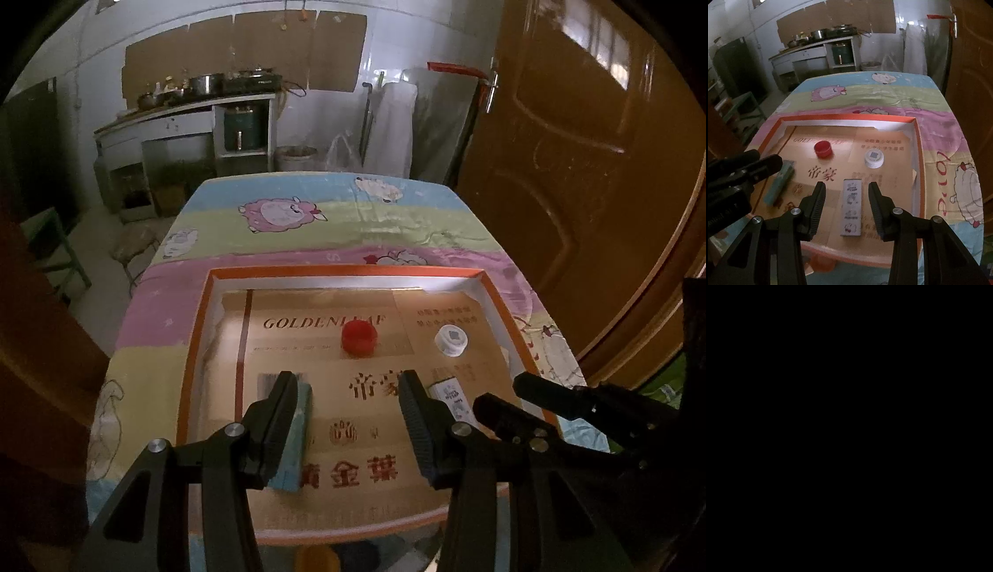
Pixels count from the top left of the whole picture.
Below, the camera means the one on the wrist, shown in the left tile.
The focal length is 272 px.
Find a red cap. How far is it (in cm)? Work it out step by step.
Location: (359, 336)
Edges: (359, 358), (360, 319)
Size in pixels = √((360 − 359)² + (358 − 319)²) = 39 px
Physical size ≈ 3.3 cm
Distance = focal length × physical size ÷ size in pixels = 272 × 3.3 ÷ 39 = 23.0 cm
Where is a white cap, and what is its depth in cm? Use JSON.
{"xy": [450, 341], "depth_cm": 23.2}
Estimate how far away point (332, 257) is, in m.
0.316
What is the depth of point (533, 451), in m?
0.061
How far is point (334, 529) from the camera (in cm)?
13.6
